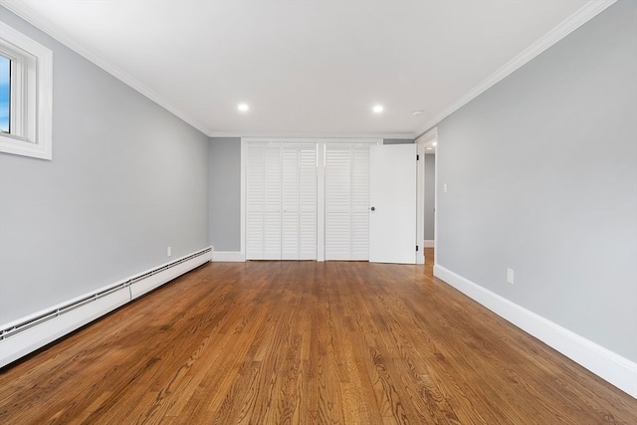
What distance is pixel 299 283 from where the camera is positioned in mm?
3562

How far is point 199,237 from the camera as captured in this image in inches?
178

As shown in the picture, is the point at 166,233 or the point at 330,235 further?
the point at 330,235

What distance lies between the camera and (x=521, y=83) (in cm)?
234

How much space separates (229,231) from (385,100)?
3.44 metres

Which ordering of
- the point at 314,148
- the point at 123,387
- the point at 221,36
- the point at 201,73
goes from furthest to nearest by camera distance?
1. the point at 314,148
2. the point at 201,73
3. the point at 221,36
4. the point at 123,387

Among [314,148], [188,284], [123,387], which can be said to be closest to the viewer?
[123,387]

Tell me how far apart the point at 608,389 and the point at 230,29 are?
10.9 ft

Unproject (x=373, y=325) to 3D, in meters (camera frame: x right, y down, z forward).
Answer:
(0.47, 0.96, 2.27)

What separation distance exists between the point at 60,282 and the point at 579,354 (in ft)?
12.2

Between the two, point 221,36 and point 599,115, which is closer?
point 599,115

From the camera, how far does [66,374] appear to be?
160 centimetres

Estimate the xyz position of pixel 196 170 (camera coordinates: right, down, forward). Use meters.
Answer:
(-2.01, -0.69, 4.40)

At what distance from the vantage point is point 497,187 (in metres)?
2.64

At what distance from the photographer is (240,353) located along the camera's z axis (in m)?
1.84

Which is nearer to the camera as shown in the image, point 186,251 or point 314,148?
point 186,251

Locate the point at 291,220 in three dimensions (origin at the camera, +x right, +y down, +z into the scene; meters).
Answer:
(-0.51, 0.15, 5.02)

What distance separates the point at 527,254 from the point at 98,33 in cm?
387

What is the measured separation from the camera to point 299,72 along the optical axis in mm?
2605

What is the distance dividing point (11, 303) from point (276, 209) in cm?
354

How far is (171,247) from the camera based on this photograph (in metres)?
3.66

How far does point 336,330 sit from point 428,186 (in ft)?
19.5

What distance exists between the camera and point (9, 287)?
1.72 m
